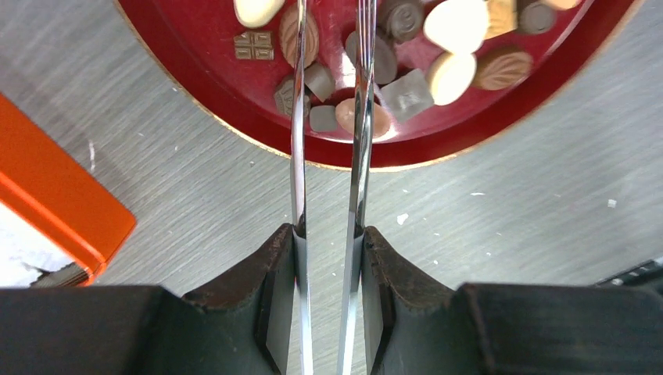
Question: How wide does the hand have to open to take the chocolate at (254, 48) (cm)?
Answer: 1.6 cm

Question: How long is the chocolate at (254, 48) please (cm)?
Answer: 2.3 cm

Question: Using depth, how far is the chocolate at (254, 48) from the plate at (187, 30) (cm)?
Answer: 4.2 cm

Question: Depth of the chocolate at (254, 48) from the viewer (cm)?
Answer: 20.4 cm

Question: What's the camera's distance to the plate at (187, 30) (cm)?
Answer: 20.2 cm

